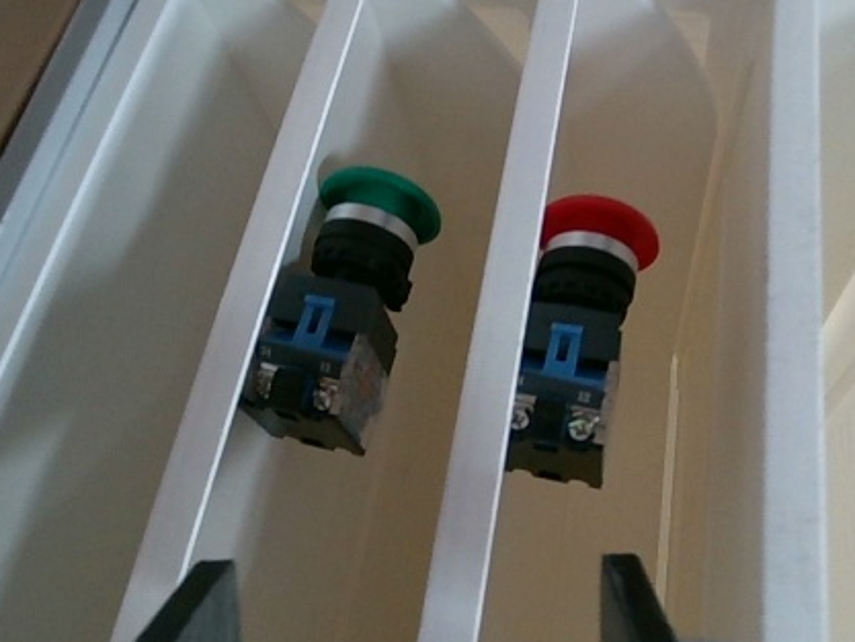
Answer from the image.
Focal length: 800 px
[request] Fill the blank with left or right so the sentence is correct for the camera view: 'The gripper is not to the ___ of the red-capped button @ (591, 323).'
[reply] right
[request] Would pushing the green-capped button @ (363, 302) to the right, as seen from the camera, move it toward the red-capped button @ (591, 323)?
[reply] yes
